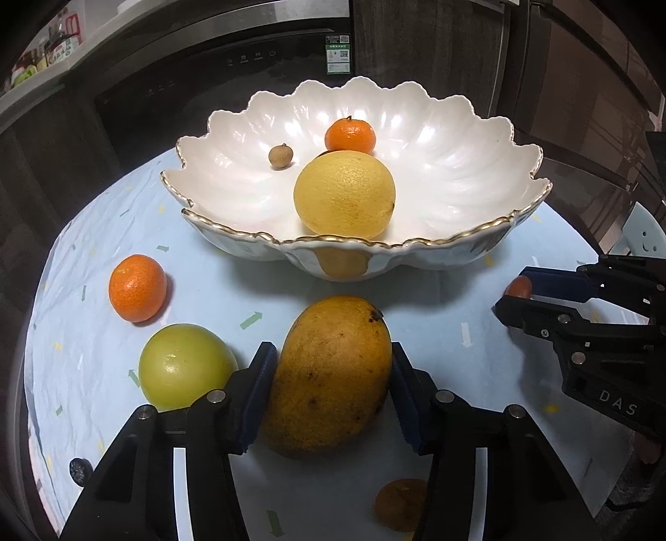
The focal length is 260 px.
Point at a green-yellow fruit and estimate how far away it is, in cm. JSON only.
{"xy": [345, 190], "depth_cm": 12.2}
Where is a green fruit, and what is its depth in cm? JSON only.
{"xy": [186, 361], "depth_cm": 8.7}
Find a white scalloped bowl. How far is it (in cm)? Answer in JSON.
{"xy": [465, 183], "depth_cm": 18.4}
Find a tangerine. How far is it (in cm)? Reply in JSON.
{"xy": [137, 284], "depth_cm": 12.5}
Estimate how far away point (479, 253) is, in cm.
9.9
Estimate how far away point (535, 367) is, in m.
0.11
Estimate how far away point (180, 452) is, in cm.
9.6
